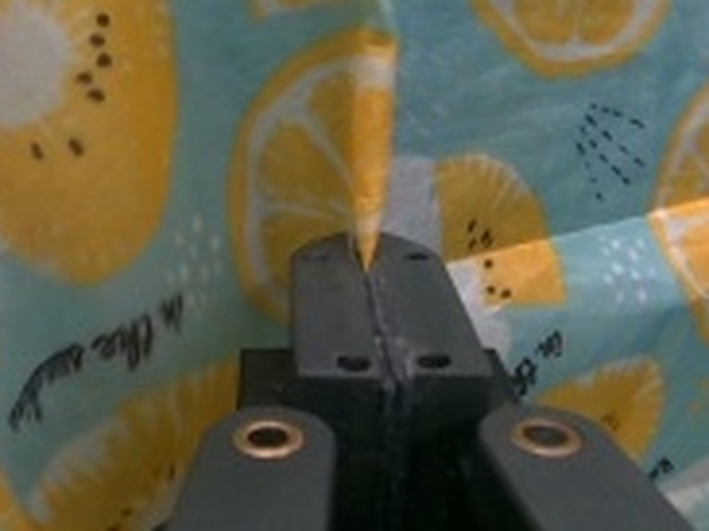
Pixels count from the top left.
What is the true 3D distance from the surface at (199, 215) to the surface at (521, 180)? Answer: 0.069 m
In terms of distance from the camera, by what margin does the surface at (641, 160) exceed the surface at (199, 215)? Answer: 0.053 m
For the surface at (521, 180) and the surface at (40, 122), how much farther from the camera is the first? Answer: 0.050 m
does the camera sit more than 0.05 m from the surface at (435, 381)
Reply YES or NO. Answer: YES
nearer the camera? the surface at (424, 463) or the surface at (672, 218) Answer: the surface at (424, 463)
